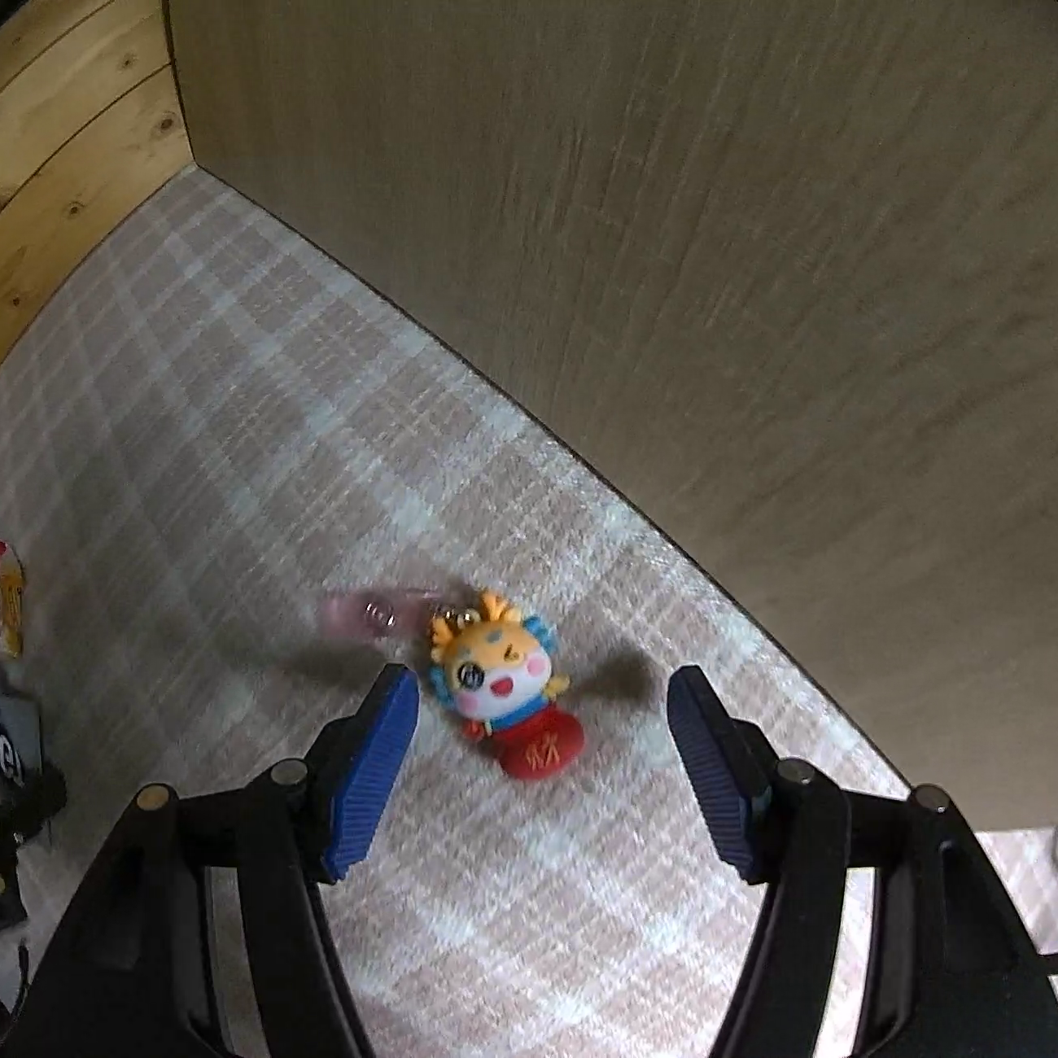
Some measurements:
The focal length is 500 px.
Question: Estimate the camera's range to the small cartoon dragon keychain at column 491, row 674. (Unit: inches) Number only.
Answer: 4.5

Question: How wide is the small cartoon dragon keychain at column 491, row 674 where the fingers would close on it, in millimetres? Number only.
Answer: 26

